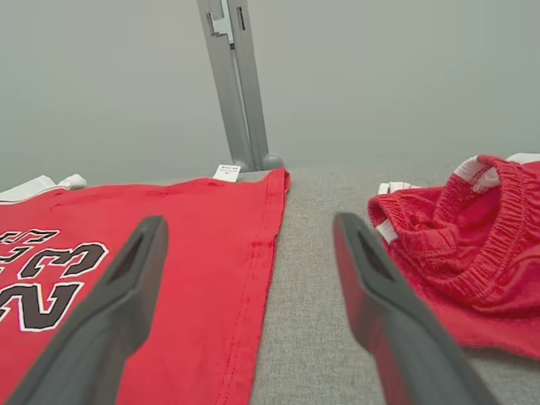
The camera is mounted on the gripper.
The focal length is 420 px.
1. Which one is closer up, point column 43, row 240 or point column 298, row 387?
point column 298, row 387
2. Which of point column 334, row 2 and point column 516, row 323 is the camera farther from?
point column 334, row 2
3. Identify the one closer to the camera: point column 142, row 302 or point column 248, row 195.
point column 142, row 302
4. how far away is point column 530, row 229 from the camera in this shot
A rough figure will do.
0.26m
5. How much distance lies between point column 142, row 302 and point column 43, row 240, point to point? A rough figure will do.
0.35m
